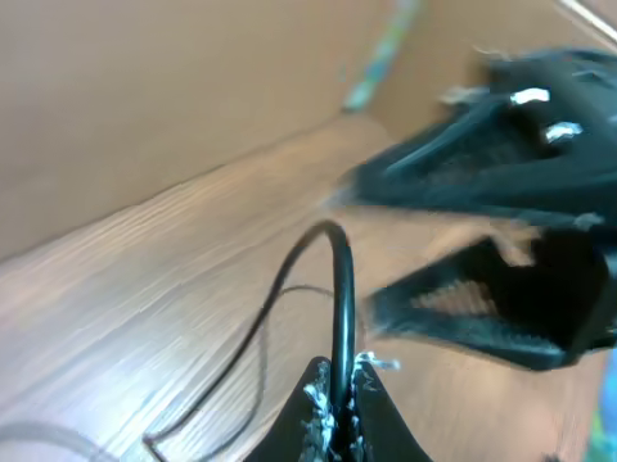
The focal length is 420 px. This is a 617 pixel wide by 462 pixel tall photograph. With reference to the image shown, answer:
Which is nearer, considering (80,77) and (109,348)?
(80,77)

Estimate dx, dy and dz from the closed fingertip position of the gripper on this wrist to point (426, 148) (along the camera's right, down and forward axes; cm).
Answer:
(2.9, -6.0, 3.4)

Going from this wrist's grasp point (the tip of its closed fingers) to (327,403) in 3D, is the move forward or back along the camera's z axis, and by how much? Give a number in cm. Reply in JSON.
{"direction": "back", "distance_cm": 2.1}

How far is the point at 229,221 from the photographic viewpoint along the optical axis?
0.72 m

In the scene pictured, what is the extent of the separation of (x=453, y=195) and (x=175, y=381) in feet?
1.70

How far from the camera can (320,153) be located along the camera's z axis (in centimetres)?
91.2

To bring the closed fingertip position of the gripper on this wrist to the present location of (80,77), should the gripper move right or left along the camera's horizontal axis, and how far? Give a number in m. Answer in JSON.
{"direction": "left", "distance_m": 0.249}

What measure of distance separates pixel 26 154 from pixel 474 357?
0.71m

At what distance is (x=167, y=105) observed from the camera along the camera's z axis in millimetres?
584

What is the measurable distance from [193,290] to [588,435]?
2.354 ft

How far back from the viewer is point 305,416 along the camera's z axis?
0.217 ft

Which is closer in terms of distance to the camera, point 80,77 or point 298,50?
point 80,77

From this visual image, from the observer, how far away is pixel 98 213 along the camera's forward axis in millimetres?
636

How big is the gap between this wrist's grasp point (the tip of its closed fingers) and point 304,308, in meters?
0.58

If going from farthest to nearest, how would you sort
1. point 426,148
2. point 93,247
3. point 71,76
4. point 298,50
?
point 298,50 → point 93,247 → point 71,76 → point 426,148

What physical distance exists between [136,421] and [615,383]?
105.6cm

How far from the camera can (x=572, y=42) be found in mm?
699

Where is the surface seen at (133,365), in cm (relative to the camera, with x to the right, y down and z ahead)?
(-21.7, 16.8, 54.0)

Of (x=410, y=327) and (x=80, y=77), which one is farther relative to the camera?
(x=80, y=77)

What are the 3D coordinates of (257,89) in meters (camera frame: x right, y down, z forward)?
(-0.083, -0.236, 0.704)

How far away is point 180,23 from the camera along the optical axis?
0.50 meters

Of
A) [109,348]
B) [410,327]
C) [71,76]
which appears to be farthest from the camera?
[109,348]

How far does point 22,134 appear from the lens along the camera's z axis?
1.523 feet

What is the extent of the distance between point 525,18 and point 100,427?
3.004 feet

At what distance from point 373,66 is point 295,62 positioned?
30.5 cm

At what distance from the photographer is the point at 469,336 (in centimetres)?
15.9

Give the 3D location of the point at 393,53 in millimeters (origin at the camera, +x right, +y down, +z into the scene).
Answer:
(196, -407, 938)
